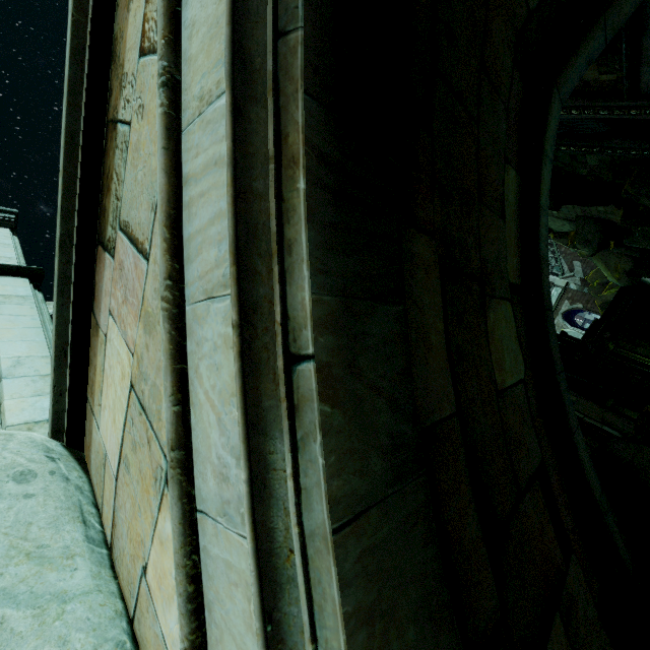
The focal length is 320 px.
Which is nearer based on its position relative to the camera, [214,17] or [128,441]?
[214,17]

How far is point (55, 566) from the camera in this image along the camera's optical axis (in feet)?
5.91

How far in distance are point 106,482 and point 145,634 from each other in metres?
0.93

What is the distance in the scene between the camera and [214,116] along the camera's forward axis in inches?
37.5

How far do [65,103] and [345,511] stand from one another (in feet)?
9.90

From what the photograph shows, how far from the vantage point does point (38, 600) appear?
1.63 meters

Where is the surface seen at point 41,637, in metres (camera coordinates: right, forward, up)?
(-1.33, 1.53, -1.47)

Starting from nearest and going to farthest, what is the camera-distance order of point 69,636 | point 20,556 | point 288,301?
point 288,301, point 69,636, point 20,556

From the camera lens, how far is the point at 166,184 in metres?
1.07

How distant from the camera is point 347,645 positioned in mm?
780

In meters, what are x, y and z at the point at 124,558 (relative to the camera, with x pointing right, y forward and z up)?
(-1.18, 1.91, -1.37)

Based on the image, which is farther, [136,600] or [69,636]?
[136,600]

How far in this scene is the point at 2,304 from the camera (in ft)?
15.8

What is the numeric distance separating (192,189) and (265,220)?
33 centimetres

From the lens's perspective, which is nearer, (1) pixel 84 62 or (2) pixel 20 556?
(2) pixel 20 556

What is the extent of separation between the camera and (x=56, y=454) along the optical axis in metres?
2.40

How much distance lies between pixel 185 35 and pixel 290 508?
1512 millimetres

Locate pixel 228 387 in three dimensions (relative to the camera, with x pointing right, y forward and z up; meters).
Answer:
(-0.27, 0.90, -0.17)

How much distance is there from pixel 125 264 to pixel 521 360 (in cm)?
308

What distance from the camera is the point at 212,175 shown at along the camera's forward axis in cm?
96

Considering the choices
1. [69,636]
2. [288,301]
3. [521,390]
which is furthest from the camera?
[521,390]

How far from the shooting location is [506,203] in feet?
9.39

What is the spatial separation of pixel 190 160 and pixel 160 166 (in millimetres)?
107
